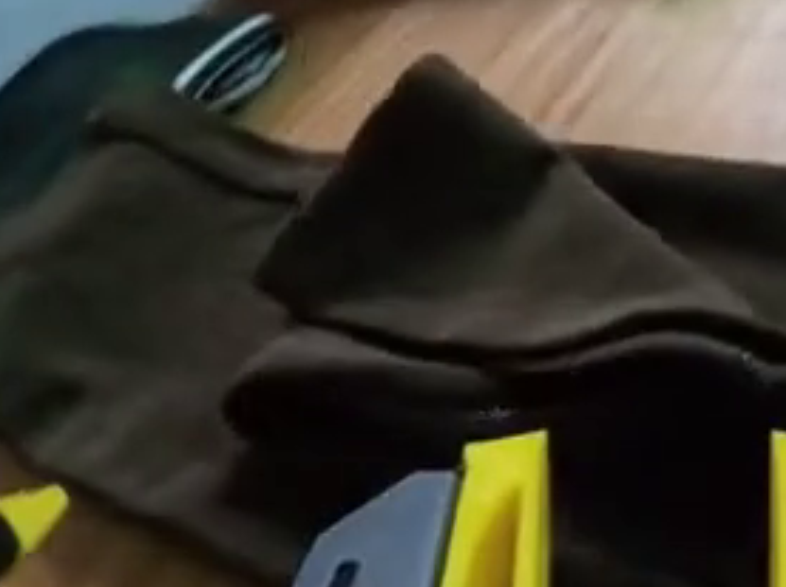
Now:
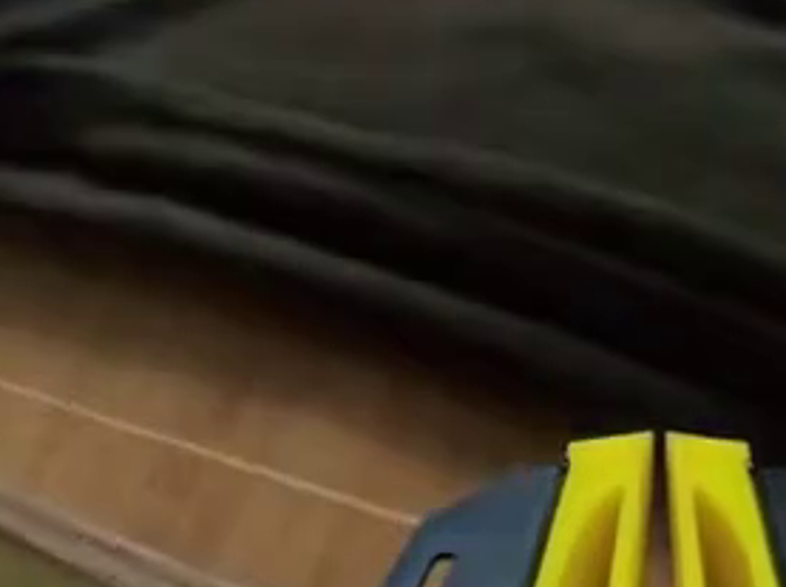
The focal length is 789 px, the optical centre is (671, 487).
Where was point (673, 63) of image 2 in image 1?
out of view
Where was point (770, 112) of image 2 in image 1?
out of view
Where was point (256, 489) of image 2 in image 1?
out of view
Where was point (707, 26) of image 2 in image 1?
out of view
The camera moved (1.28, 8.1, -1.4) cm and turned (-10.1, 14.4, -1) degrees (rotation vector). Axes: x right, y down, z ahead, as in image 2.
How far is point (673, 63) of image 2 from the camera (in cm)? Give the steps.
Same point in image 1: out of view, so can't triangulate
Depth by eye ≈ 26.9 cm
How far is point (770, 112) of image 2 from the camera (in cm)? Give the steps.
Same point in image 1: out of view, so can't triangulate
Depth by eye ≈ 26.3 cm
